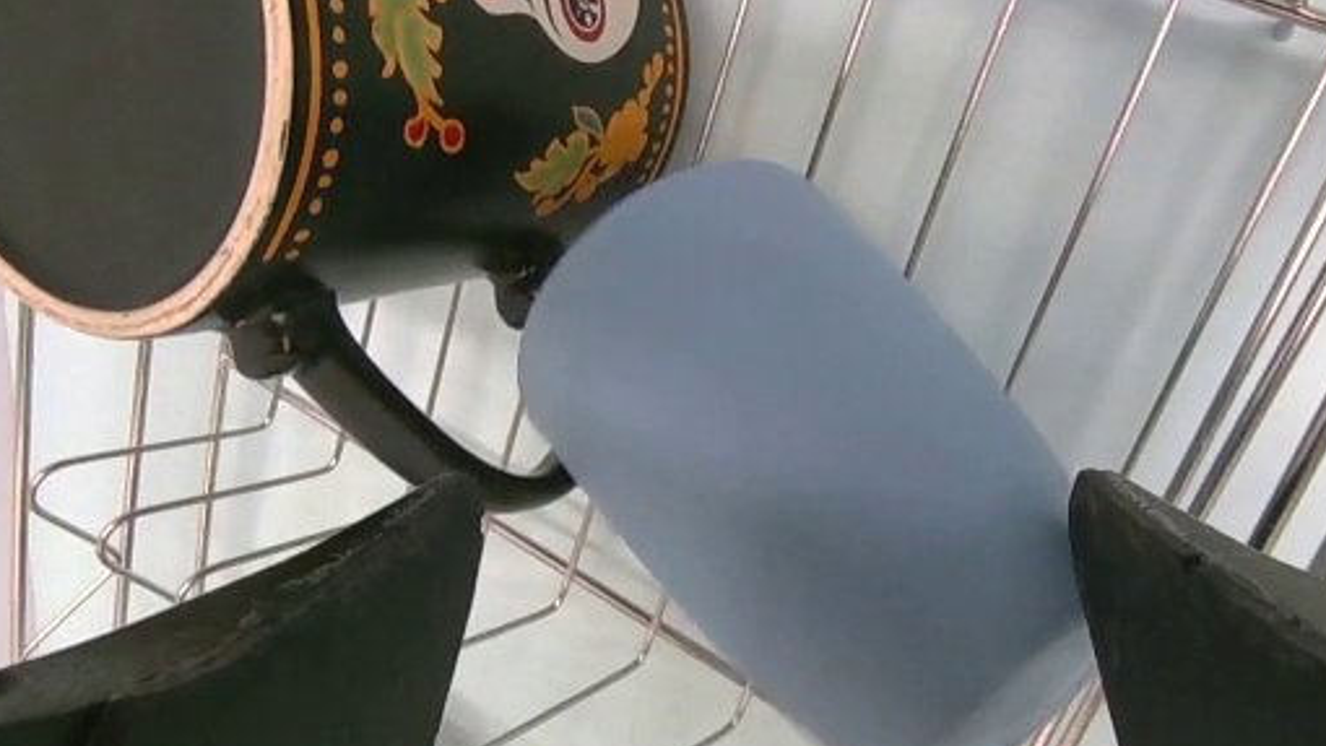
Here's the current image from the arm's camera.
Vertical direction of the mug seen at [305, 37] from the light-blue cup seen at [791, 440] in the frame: up
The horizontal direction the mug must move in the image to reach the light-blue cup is right.
